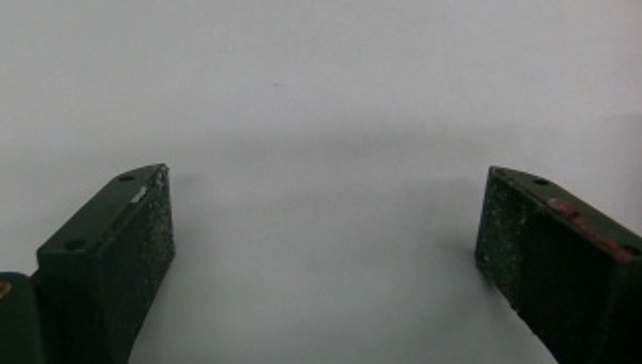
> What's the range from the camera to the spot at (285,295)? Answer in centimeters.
It's roughly 9.9cm from the lens.
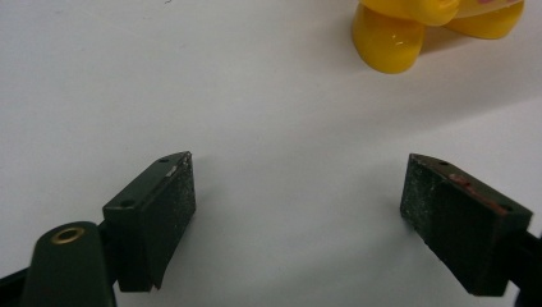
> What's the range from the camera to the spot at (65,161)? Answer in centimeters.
It's roughly 11.2cm from the lens.
